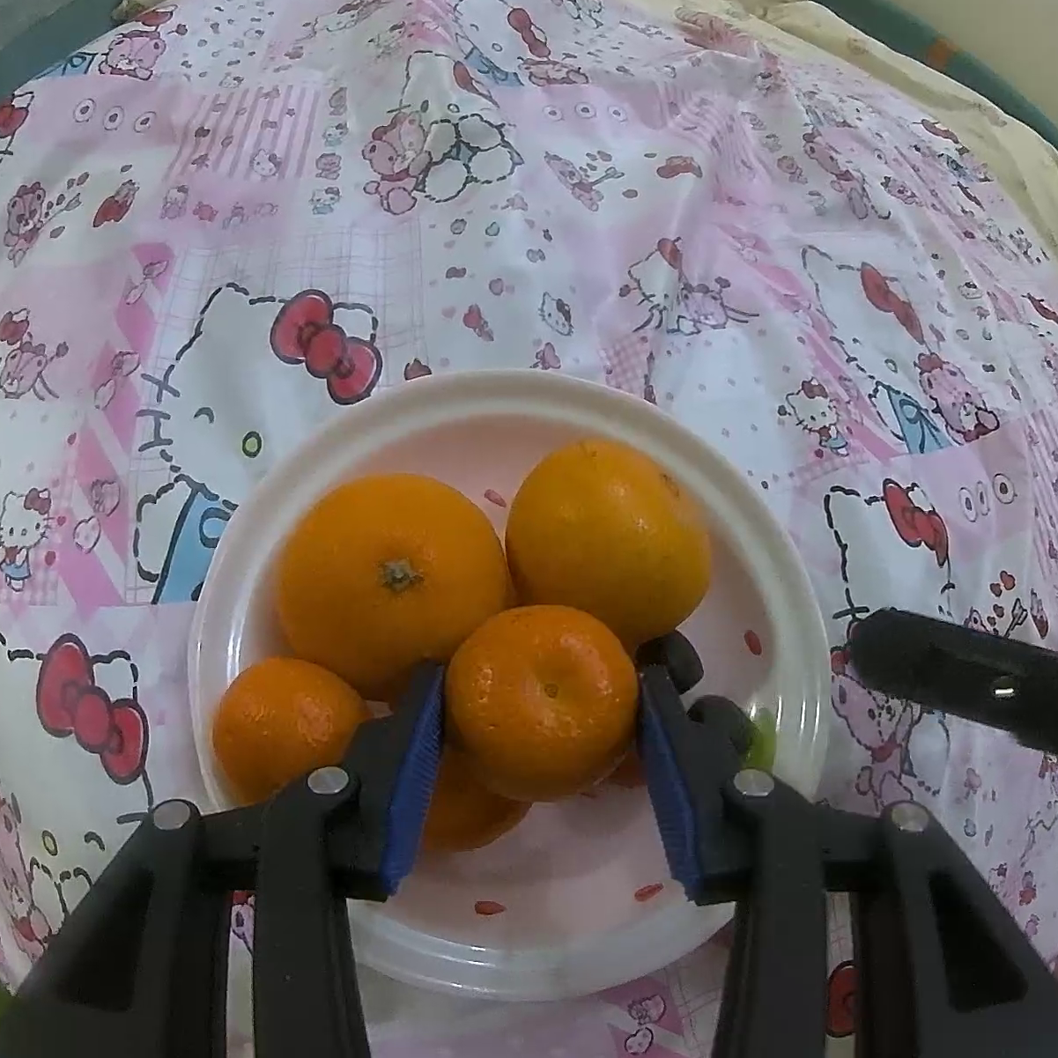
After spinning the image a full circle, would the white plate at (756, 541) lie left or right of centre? right
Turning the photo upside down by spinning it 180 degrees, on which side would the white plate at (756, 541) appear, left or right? left
